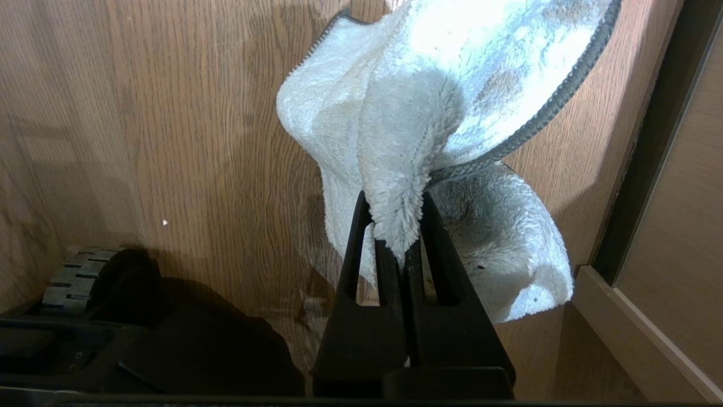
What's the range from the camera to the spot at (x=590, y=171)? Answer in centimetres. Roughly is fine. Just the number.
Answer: 44
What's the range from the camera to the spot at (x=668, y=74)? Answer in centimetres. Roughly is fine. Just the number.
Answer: 38
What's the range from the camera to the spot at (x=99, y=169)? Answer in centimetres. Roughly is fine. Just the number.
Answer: 47
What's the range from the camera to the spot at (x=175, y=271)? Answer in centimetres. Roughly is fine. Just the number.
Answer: 52
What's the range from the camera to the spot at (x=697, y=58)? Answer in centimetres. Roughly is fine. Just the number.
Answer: 35
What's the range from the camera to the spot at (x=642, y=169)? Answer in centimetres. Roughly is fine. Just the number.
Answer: 41
